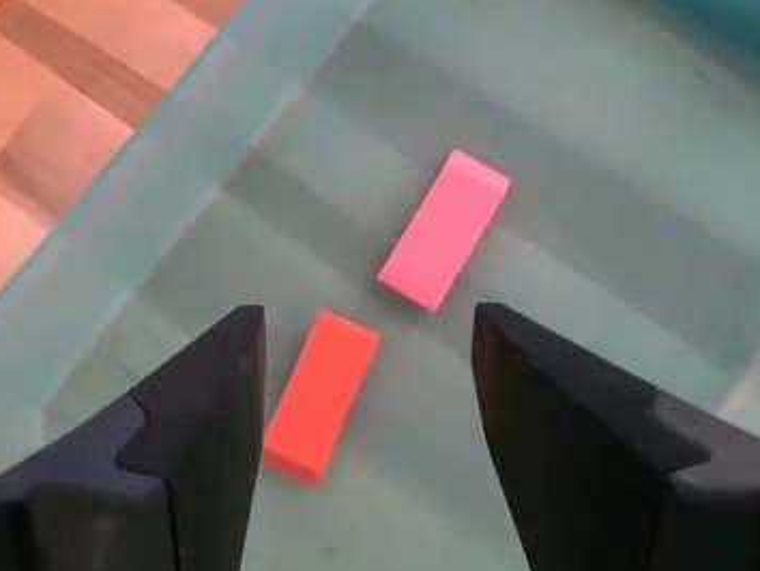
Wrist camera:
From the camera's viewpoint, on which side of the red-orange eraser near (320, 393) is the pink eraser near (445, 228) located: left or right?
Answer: right
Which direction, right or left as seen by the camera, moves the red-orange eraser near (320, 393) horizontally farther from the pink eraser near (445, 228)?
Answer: left
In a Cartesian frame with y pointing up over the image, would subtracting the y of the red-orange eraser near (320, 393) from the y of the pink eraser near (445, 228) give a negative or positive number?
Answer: positive
